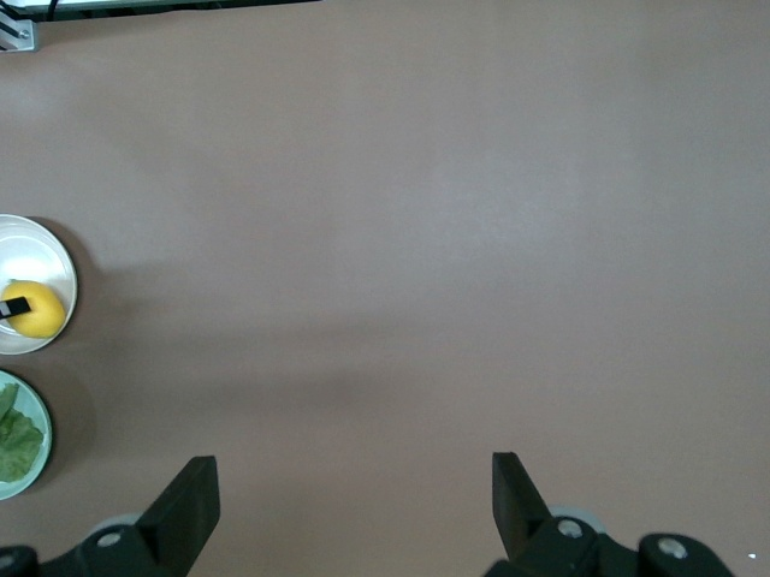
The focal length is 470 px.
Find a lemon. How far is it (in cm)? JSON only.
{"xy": [41, 323], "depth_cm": 63.3}
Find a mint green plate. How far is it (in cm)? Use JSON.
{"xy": [30, 405], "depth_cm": 66.4}
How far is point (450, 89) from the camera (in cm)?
62.4
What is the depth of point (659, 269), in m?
0.622
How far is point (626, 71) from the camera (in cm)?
60.9
